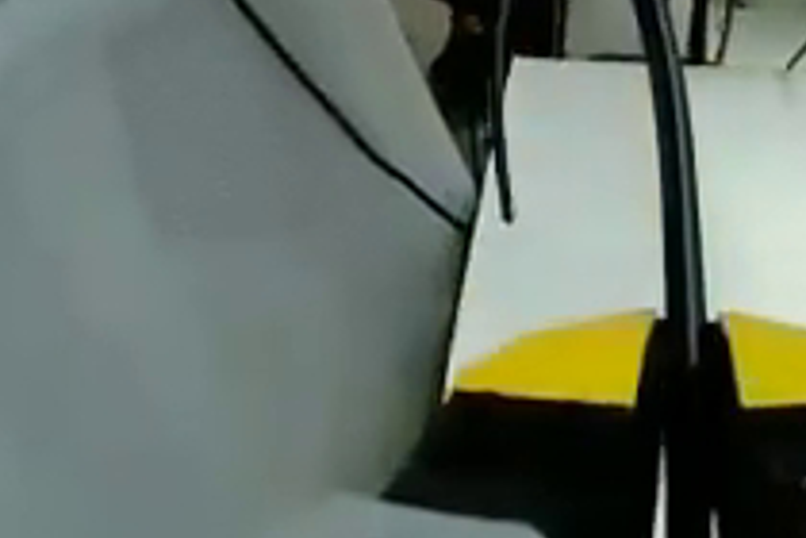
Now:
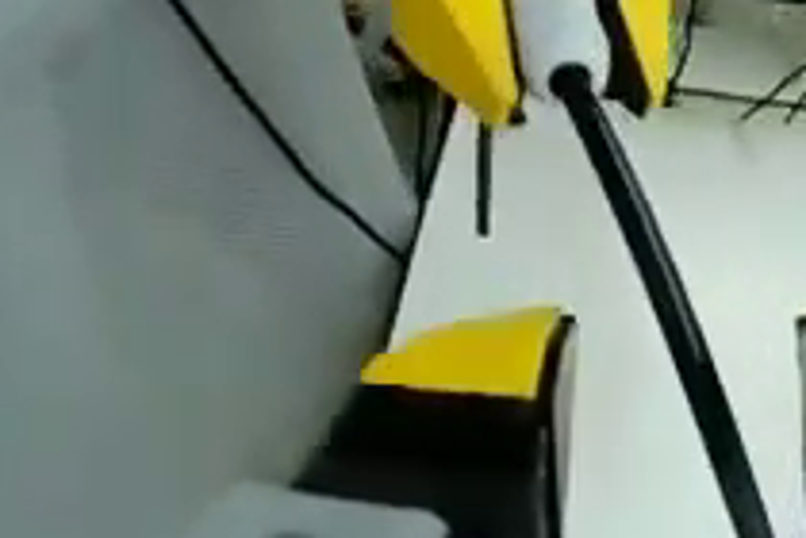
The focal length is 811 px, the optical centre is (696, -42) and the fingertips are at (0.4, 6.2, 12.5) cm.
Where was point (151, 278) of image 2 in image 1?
[216, 245]
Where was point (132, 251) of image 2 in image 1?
[196, 221]
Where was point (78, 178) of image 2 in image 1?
[140, 150]
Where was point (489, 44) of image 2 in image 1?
out of view
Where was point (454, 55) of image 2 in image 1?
out of view
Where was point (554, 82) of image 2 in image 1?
out of view
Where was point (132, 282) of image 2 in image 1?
[197, 249]
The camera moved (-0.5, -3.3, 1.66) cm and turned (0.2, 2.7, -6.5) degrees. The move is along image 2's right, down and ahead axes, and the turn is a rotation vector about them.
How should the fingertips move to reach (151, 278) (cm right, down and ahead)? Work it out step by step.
Match in image 1: (216, 245)
Lens distortion: too large to triangulate
Estimated depth ≈ 25.5 cm
Right of the camera ≈ -22.1 cm
Down from the camera ≈ 12.9 cm
Offset = (right, down, depth) - fingertips = (-22.1, 12.9, 25.5) - (0.4, 6.2, 12.5) = (-22.5, 6.7, 13.0) cm
Would the fingertips close on that exact spot? no
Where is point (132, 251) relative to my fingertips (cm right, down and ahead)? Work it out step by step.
Match in image 1: (196, 221)
Lens distortion: too large to triangulate
Estimated depth ≈ 24.9 cm
Right of the camera ≈ -22.4 cm
Down from the camera ≈ 11.6 cm
Offset = (right, down, depth) - fingertips = (-22.4, 11.6, 24.9) - (0.4, 6.2, 12.5) = (-22.8, 5.4, 12.4) cm
Would the fingertips close on that exact spot? no
